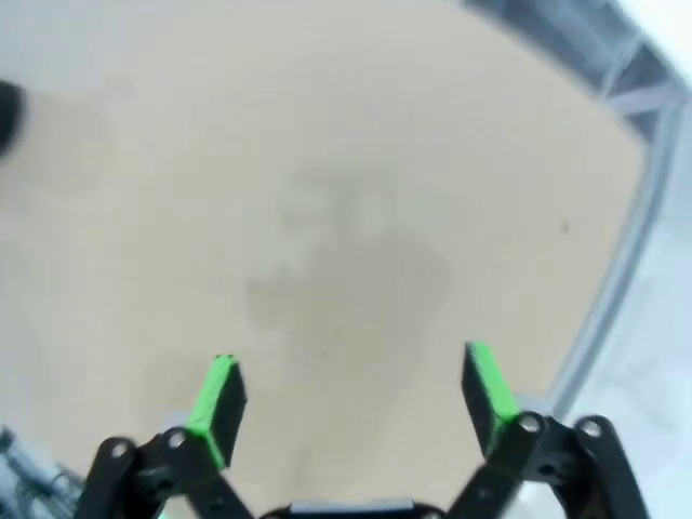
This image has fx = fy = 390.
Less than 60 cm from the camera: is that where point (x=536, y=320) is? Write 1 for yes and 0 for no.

1

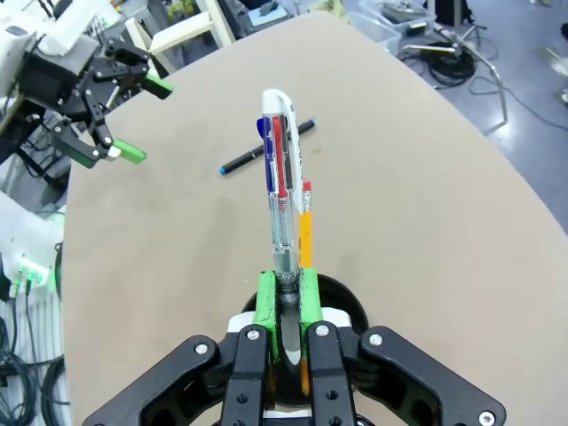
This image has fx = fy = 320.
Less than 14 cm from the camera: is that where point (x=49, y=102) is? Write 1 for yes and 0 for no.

0

